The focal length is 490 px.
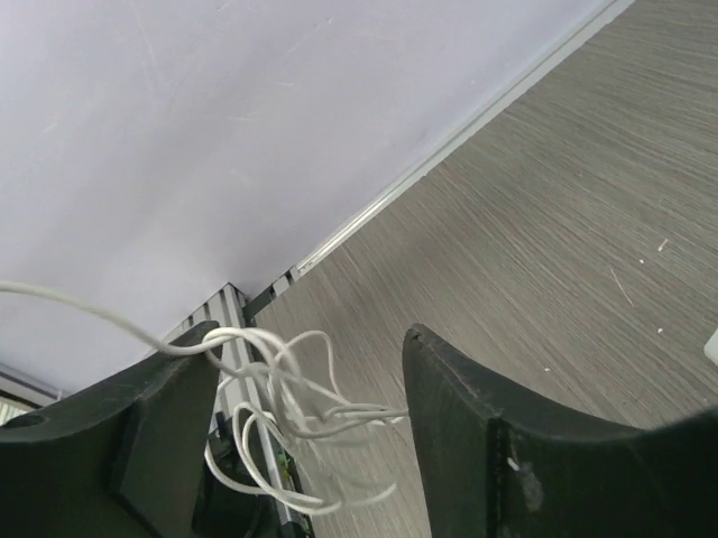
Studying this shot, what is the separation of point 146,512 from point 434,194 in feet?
1.55

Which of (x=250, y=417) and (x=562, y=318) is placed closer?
(x=562, y=318)

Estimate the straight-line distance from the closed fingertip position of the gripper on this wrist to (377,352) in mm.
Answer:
301

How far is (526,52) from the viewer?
620 millimetres

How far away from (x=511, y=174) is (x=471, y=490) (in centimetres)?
43.4

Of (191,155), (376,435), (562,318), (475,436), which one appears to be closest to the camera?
(475,436)

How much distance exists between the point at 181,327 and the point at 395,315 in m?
0.35

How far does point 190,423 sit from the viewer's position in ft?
0.35

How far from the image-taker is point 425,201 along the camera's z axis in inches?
20.68

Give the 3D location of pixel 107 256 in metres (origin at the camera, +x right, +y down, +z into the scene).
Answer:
(-0.305, -0.016, 0.564)

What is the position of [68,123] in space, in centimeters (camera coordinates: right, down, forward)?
(-29.5, -14.8, 46.9)

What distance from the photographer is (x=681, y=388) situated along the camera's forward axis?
301 mm

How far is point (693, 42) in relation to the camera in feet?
1.47

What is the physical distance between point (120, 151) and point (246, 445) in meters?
0.33

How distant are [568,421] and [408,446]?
31.8 cm

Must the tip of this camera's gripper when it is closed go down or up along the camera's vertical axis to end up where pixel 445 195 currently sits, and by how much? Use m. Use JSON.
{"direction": "up", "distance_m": 0.096}

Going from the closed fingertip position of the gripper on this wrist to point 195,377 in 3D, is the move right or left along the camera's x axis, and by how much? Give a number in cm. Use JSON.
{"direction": "left", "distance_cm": 2.4}

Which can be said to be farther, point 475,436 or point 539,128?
point 539,128

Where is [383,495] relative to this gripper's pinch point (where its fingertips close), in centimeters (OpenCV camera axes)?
(3.3, 14.7, 20.7)

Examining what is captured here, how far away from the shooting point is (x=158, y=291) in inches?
24.34

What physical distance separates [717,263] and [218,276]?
0.52m

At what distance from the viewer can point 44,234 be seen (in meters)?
0.52

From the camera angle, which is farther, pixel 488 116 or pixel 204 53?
pixel 488 116

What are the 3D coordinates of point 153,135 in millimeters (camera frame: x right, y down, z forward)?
(-222, -145, 506)

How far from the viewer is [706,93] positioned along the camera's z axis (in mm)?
409

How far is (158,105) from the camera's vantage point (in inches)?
19.38

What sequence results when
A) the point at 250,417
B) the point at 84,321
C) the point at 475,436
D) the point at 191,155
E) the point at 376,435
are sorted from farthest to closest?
the point at 84,321, the point at 191,155, the point at 250,417, the point at 376,435, the point at 475,436
